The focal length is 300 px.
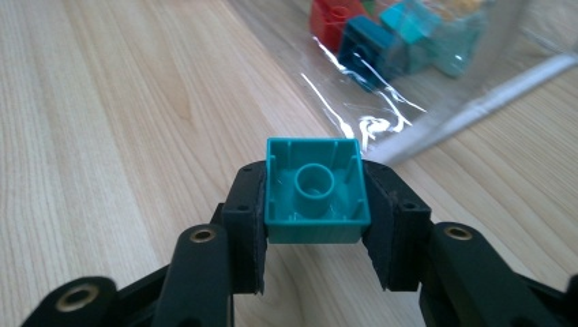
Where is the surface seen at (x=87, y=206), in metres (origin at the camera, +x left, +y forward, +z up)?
(0.092, 0.136, -0.020)

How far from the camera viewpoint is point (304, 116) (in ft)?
0.565

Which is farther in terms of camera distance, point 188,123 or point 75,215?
point 188,123

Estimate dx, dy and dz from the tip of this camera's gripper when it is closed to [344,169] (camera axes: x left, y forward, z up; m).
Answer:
(-0.013, 0.003, 0.004)

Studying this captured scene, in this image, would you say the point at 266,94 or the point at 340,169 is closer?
the point at 340,169

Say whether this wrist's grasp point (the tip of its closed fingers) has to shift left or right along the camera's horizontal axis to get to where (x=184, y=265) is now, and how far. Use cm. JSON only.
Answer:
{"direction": "left", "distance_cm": 3.0}

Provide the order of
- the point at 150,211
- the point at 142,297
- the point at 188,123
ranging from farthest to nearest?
the point at 188,123
the point at 150,211
the point at 142,297

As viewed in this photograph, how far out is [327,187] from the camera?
103 millimetres

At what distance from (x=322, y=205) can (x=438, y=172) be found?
93 millimetres

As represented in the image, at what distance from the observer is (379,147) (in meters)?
0.147

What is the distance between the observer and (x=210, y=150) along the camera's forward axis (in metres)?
0.156

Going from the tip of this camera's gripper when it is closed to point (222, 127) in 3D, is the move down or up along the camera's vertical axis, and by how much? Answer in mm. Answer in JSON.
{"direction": "up", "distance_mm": 26}

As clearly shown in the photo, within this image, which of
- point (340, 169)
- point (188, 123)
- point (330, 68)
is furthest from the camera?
point (330, 68)

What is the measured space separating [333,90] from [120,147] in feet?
0.409

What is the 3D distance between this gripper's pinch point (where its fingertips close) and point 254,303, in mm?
55

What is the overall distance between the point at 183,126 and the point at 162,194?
42mm

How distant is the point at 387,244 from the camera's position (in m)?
0.076

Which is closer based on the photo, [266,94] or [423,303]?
[423,303]

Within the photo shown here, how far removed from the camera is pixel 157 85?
0.179 meters

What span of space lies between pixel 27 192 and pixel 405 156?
183mm

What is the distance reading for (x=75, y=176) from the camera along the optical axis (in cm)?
14.3

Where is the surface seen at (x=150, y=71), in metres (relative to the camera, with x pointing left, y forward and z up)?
(0.086, 0.184, 0.057)

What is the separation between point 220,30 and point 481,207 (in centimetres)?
19.6

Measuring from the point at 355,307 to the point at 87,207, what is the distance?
126mm

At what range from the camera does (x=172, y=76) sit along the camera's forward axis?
183 mm

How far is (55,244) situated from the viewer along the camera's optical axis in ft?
0.412

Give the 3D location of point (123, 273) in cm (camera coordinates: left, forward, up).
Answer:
(6.8, 12.1, -4.5)
